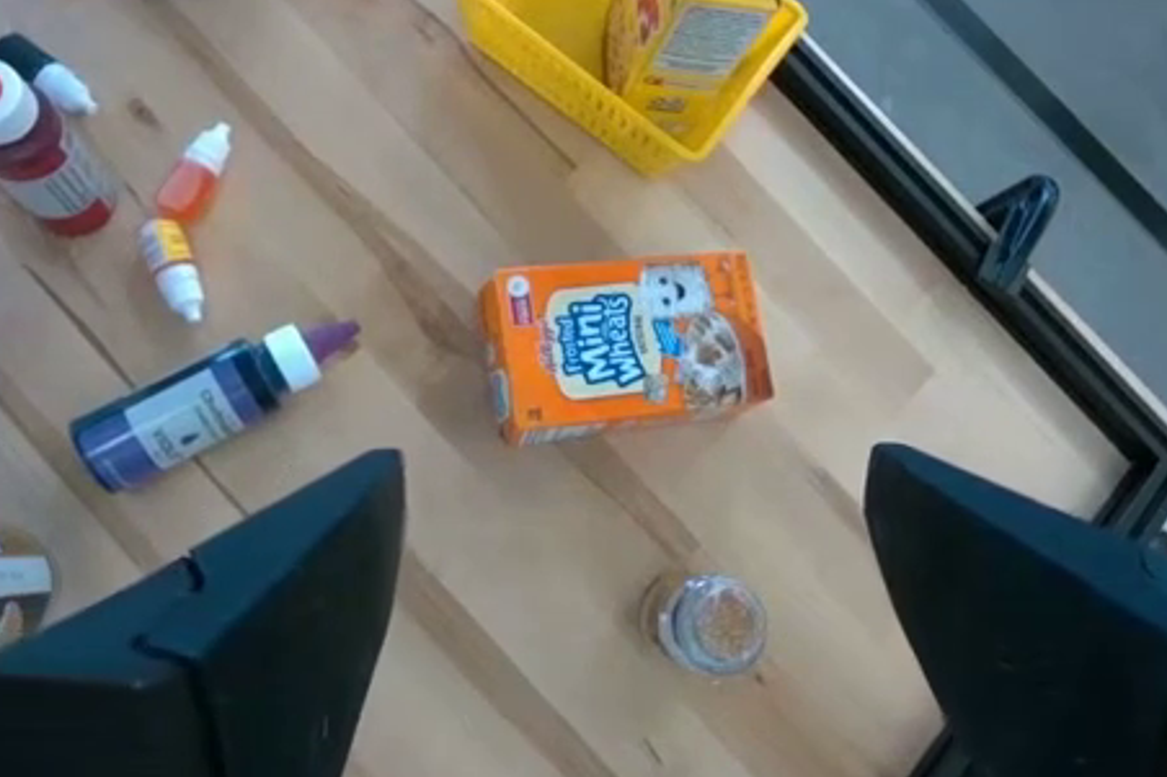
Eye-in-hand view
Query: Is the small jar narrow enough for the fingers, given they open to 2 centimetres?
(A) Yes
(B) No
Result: (B)
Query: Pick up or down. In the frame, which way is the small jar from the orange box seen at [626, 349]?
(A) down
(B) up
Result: (A)
